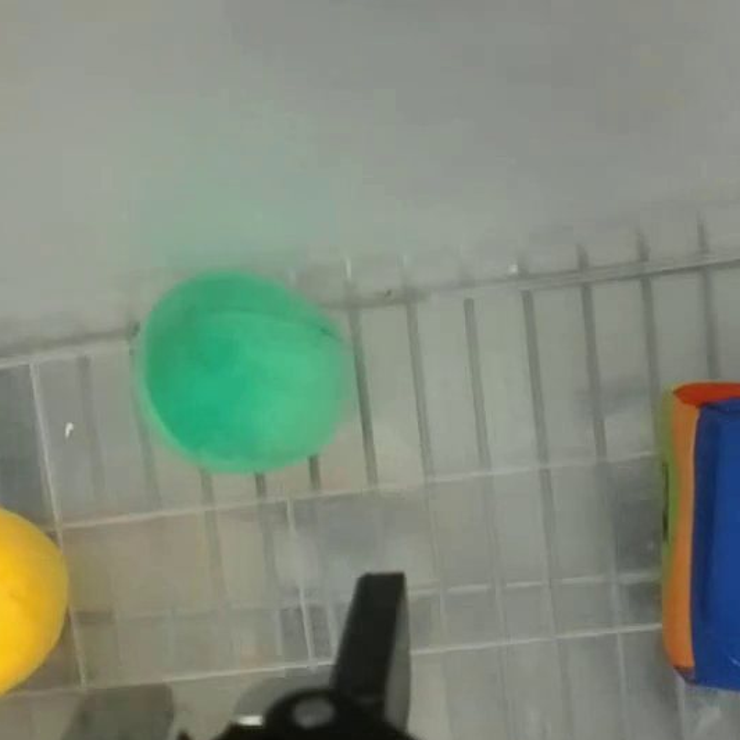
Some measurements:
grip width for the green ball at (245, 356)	6.4 centimeters
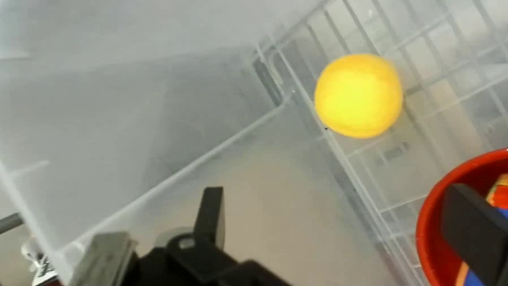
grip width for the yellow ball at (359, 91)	6.6 centimeters
